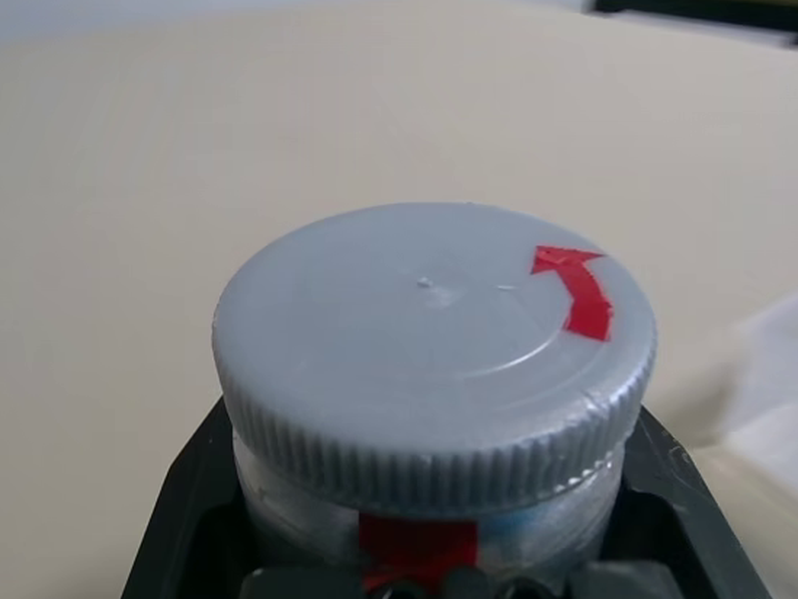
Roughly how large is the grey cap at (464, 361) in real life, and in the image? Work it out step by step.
Physical span ≈ 5.2 cm
Endpoints: (215, 361), (651, 361)
Span in pixels = 651 − 215 = 436 px
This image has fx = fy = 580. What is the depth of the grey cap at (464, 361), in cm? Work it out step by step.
Depth = focal length × physical span / span in pixels = 580 × 5.2 / 436 = 6.9 cm
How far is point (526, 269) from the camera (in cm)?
7.8
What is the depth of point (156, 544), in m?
0.07
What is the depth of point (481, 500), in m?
0.06
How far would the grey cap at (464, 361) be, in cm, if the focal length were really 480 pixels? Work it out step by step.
Depth = focal length × physical span / span in pixels = 480 × 5.2 / 436 = 5.7 cm
